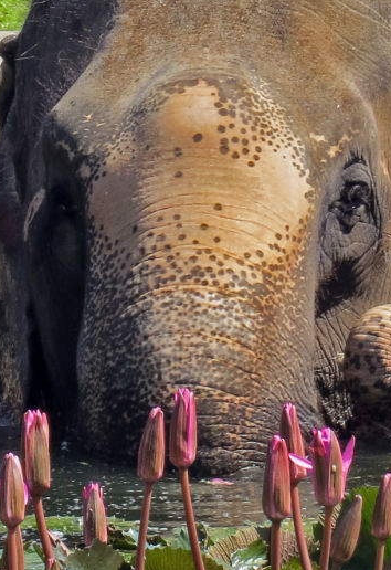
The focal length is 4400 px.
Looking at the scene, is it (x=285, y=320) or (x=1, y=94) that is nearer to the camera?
(x=285, y=320)

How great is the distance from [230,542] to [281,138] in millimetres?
4425

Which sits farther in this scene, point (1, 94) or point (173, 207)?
point (1, 94)

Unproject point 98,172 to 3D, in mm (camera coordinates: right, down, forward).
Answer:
(-258, -300, 11794)

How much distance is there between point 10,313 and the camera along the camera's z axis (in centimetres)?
1407

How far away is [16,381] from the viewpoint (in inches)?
546

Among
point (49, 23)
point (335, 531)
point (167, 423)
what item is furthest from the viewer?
point (49, 23)

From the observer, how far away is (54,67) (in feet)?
43.8

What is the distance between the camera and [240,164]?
1167cm

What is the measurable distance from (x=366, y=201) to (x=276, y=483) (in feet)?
23.3

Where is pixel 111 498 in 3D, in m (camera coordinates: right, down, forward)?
(-0.22, 0.55, 11.40)

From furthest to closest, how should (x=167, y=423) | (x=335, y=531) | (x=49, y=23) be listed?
(x=49, y=23)
(x=167, y=423)
(x=335, y=531)

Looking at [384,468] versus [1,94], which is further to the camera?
[1,94]

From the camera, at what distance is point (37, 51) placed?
44.7 ft

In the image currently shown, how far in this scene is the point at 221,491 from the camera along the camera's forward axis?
35.5 feet

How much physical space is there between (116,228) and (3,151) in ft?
8.82

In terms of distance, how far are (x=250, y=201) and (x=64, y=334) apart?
59.3 inches

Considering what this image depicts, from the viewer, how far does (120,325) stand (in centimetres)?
1128

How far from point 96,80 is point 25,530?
4.04m

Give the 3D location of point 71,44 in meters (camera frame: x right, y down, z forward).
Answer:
(-0.37, -0.72, 13.24)

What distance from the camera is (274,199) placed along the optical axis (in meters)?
11.7

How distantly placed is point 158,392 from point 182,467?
5.49m

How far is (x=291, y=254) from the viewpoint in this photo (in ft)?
38.2
